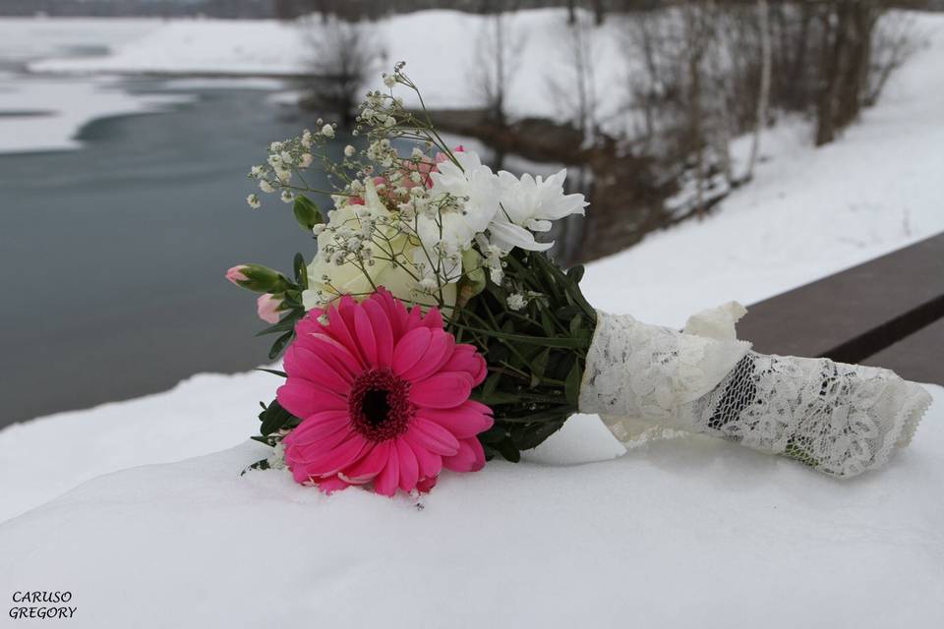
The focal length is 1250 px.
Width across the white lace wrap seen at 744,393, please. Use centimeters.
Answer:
around 6.0 centimetres
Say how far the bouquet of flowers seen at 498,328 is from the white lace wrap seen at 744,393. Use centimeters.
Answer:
around 11.8 centimetres
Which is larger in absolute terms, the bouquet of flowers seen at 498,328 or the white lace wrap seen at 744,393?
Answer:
the bouquet of flowers
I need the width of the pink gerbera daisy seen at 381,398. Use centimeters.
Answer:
around 9.1 centimetres
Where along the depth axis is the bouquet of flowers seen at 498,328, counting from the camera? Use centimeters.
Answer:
around 55.9 centimetres
